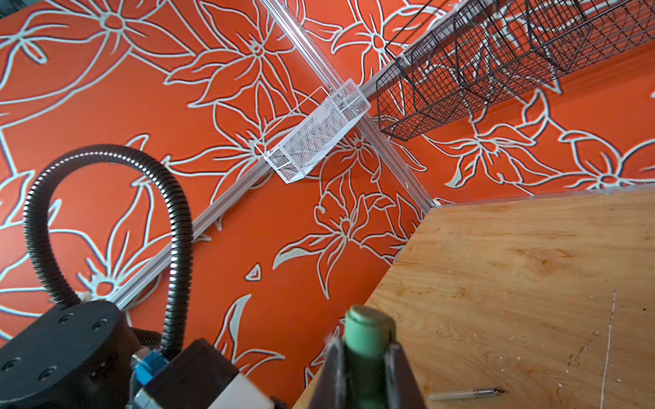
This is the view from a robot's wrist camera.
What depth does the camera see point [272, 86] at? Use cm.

84.8 cm

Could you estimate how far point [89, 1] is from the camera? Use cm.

70.6 cm

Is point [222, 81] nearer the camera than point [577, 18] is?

no

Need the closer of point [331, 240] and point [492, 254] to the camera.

point [492, 254]

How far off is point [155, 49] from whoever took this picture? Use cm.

74.7 cm

